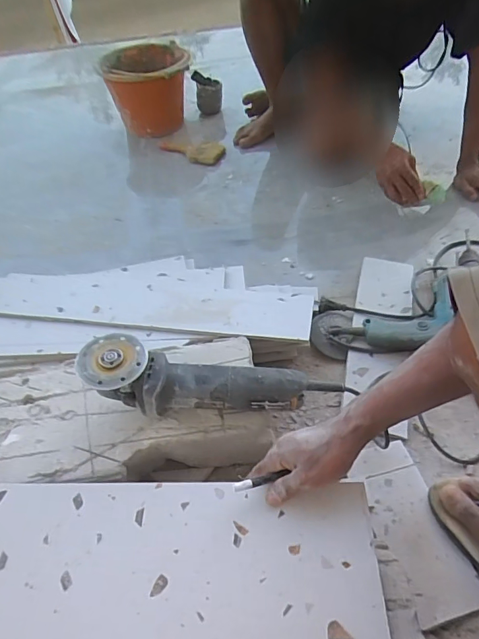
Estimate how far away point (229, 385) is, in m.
0.51
